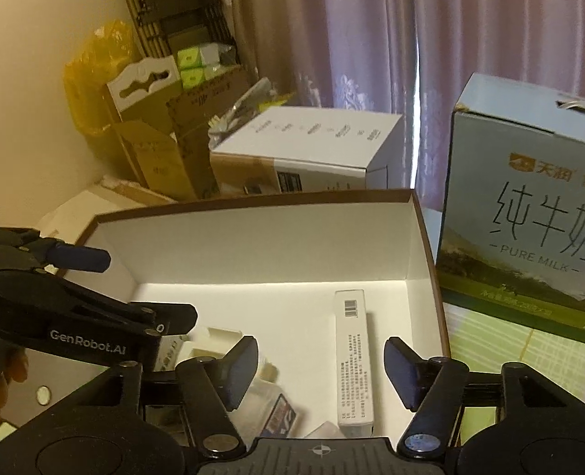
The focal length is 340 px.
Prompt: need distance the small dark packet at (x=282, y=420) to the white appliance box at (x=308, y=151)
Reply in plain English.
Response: About 24.0 centimetres.

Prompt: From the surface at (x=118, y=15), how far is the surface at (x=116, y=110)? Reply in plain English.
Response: That's roughly 54.2 centimetres.

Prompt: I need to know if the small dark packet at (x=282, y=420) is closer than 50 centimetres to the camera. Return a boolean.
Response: True

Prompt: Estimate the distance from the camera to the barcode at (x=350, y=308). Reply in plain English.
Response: Roughly 29.0 centimetres.

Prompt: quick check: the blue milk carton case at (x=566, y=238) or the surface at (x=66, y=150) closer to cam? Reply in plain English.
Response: The blue milk carton case at (x=566, y=238) is closest.

